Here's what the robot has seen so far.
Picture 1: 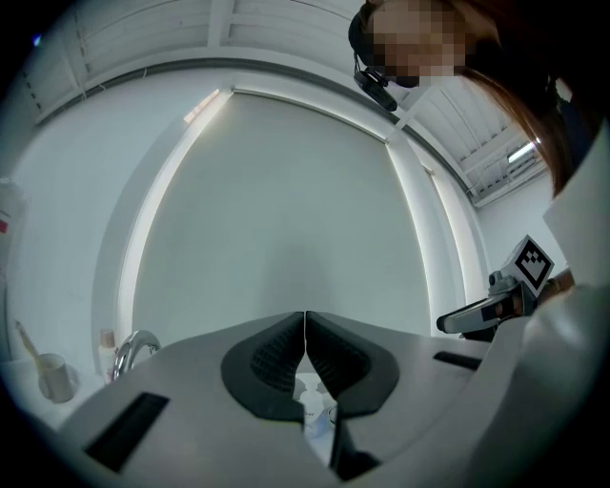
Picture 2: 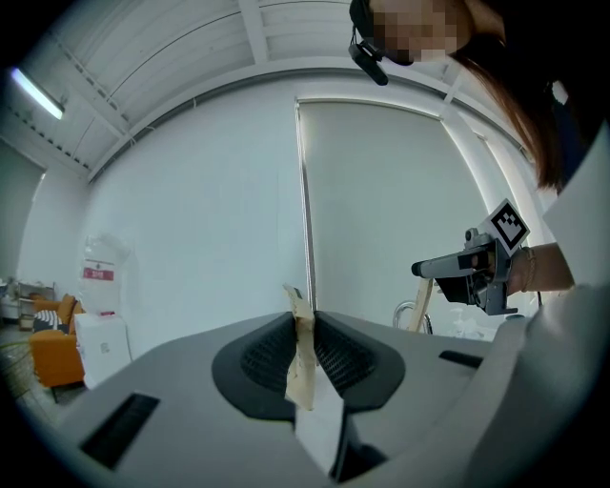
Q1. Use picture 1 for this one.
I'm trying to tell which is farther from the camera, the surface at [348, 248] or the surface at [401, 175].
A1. the surface at [401, 175]

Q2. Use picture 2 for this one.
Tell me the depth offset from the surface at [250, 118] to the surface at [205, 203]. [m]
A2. -0.148 meters

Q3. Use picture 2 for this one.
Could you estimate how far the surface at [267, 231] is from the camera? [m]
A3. 0.546 meters

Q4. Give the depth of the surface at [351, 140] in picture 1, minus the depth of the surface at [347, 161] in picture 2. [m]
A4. 0.262 meters

